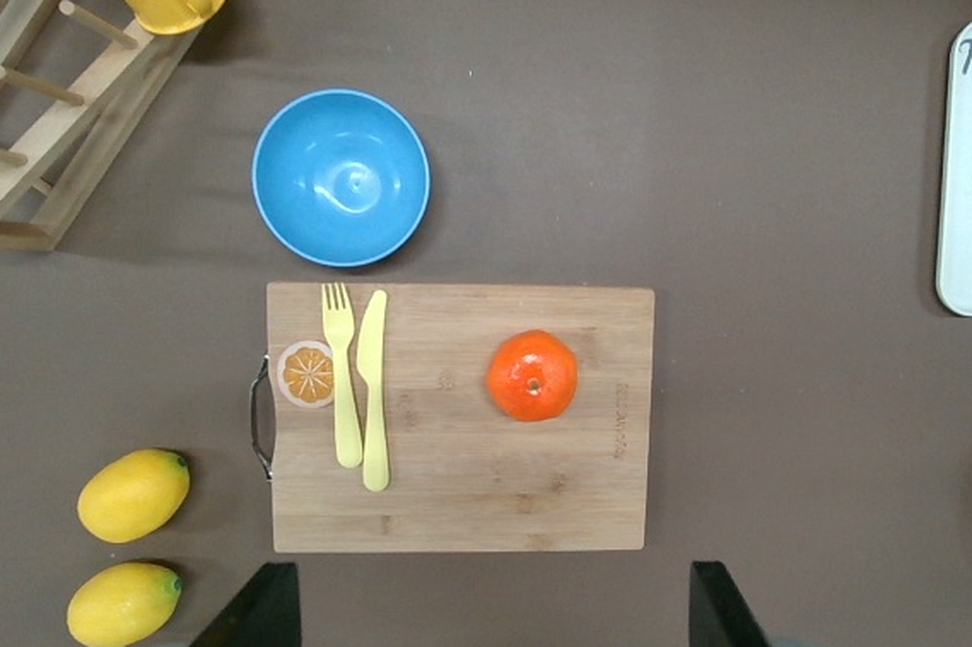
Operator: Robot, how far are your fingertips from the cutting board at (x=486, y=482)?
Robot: about 425 mm
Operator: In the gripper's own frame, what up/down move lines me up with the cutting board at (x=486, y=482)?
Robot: 111 mm down
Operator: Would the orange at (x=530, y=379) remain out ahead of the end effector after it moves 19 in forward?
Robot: no
